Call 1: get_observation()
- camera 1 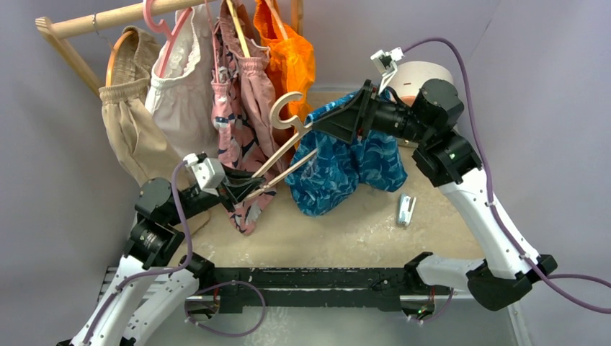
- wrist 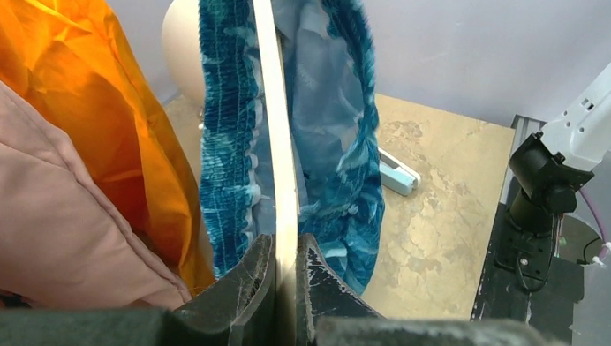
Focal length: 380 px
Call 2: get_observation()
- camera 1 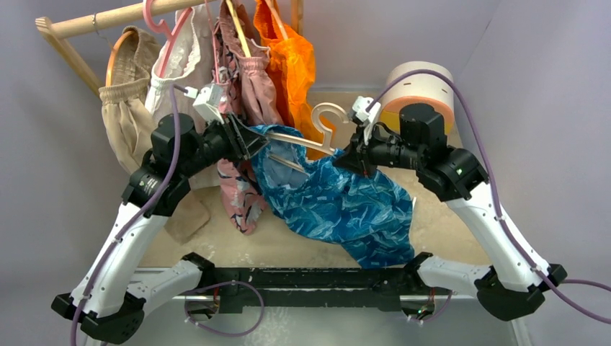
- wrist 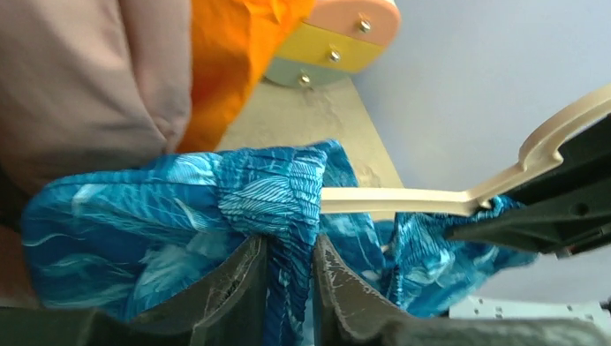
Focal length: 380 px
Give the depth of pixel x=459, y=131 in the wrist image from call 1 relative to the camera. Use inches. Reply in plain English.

Along the camera's viewing axis, pixel x=459, y=131 in the wrist image from call 1 is 29.9 inches out.

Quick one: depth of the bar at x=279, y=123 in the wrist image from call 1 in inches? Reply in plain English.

The depth of the bar at x=279, y=123 in the wrist image from call 1 is 4.8 inches.

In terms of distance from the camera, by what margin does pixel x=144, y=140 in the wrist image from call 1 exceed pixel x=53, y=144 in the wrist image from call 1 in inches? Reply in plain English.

The range offset of pixel x=144, y=140 in the wrist image from call 1 beyond pixel x=53, y=144 in the wrist image from call 1 is 3.0 inches.

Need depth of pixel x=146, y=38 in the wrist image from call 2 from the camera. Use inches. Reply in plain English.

The range from the camera to pixel x=146, y=38 in the wrist image from call 2 is 5.6 inches.

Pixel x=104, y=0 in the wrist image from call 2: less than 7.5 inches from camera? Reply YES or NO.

YES

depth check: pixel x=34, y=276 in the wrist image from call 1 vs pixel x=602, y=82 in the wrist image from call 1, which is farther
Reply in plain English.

For pixel x=34, y=276 in the wrist image from call 1 versus pixel x=602, y=82 in the wrist image from call 1, the deeper object is pixel x=602, y=82 in the wrist image from call 1.

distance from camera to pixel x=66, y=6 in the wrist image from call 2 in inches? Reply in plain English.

From the lens, pixel x=66, y=6 in the wrist image from call 2 is about 5.0 inches away.

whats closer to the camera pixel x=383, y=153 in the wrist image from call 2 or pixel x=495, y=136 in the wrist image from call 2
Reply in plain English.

Measured from the camera, the closer of pixel x=383, y=153 in the wrist image from call 2 and pixel x=495, y=136 in the wrist image from call 2 is pixel x=495, y=136 in the wrist image from call 2.

